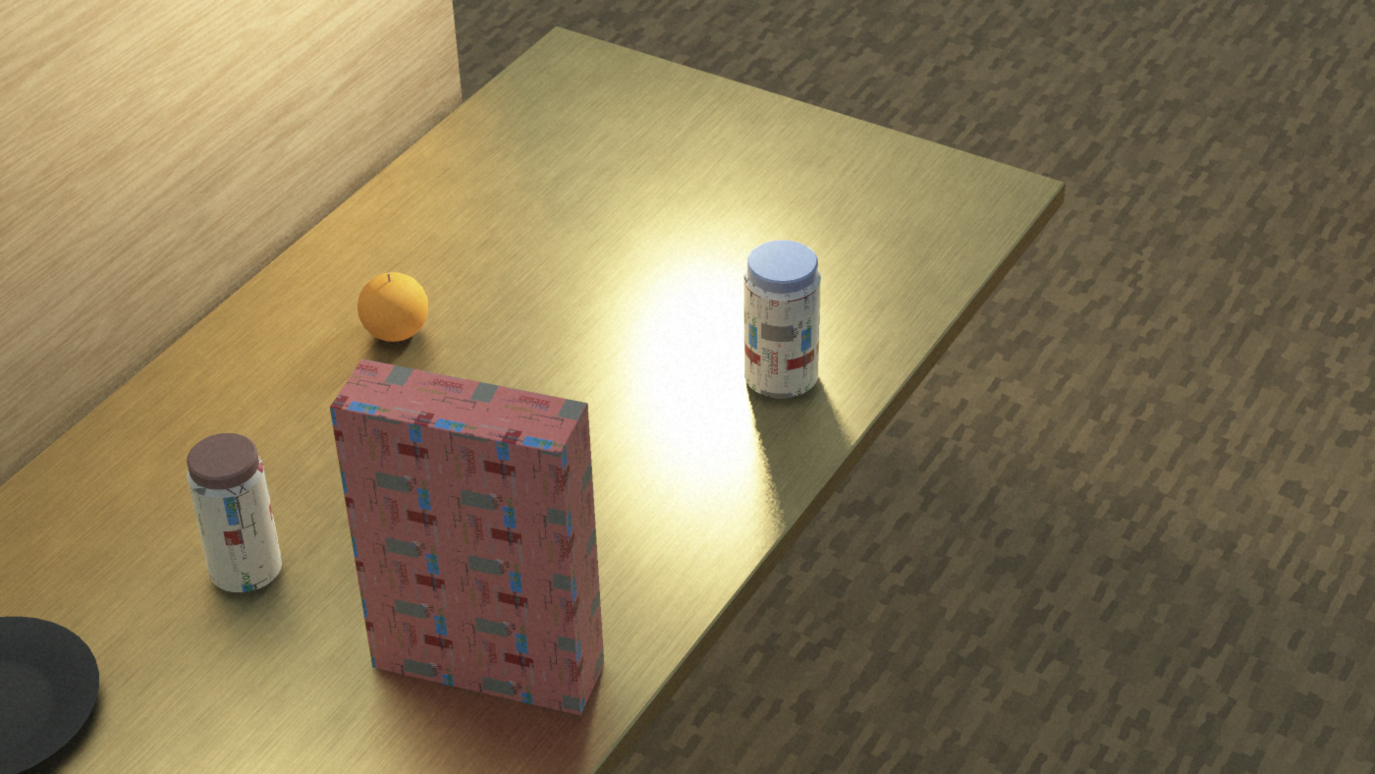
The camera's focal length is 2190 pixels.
Camera-to-point at x=765, y=274 range in centimeters?
I'd say 205 cm.
I want to know how far the box at x=472, y=532 is from the camera. (Unit: centimeters)
It's about 172 cm away.
I need to know which is nearer the camera, the jar at x=781, y=318 or the point at x=1017, y=335.
The jar at x=781, y=318 sits closer.
The point at x=1017, y=335 and the jar at x=781, y=318: distance in centimeters?
Somewhere around 160 cm.
Estimate how far from the lens the point at x=480, y=587 is. (Unit: centimeters)
Roughly 176 cm.
